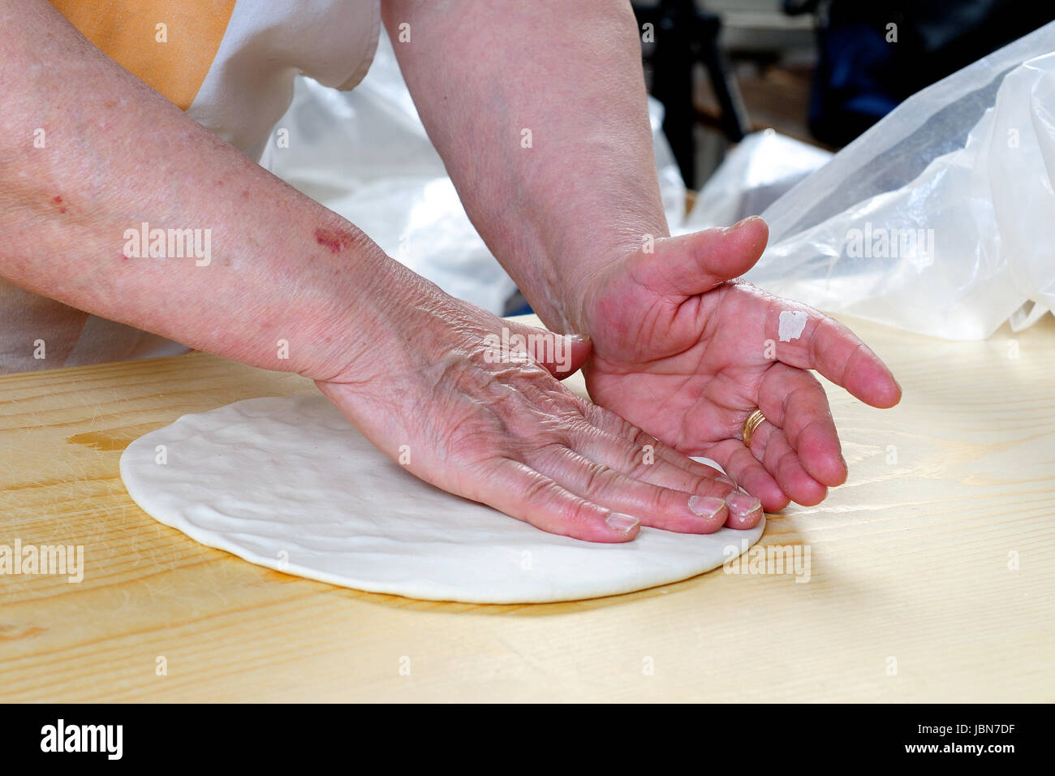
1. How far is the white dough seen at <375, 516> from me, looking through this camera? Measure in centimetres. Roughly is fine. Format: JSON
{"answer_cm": 66}
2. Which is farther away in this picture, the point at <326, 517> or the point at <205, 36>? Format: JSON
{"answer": "point at <205, 36>"}
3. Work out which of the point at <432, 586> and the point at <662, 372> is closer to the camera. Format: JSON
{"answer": "point at <432, 586>"}
